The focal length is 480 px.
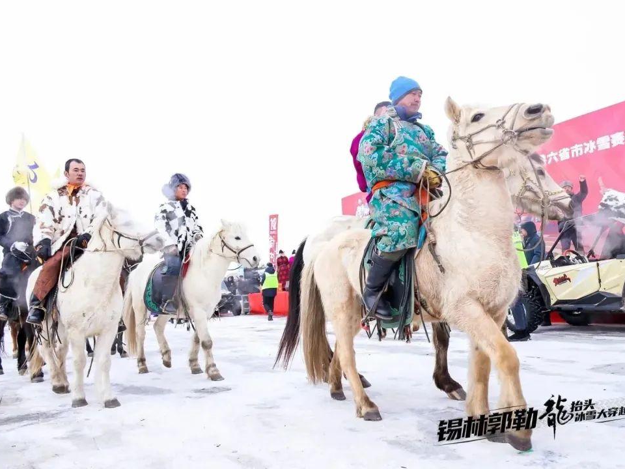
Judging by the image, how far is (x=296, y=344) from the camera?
16.7 feet

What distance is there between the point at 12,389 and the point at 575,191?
12253mm

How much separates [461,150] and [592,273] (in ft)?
20.5

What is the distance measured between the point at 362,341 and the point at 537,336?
3.07 meters

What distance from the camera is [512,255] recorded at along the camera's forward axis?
116 inches

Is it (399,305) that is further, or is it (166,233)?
(166,233)

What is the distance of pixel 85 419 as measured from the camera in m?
3.89

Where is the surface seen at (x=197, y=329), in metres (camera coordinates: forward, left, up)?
(6.04, 1.46, -1.21)

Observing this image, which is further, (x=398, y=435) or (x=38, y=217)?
(x=38, y=217)

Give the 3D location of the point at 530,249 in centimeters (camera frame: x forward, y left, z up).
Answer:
(303, -137, -9)

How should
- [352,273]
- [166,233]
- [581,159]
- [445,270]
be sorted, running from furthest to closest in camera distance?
[581,159]
[166,233]
[352,273]
[445,270]

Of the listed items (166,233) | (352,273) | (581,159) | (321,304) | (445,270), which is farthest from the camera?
(581,159)

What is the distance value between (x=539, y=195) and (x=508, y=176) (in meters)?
0.22

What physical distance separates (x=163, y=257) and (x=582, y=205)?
10054mm

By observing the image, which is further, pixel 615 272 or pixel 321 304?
pixel 615 272

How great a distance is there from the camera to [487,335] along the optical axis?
2759mm

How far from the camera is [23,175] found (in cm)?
1681

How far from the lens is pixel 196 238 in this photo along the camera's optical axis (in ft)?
22.7

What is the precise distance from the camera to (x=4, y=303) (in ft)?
20.9

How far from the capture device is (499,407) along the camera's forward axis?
2756 millimetres

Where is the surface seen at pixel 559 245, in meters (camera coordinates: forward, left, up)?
(11.78, -6.01, -0.28)

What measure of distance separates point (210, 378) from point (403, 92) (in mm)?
3860

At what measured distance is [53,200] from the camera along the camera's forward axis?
5347 millimetres
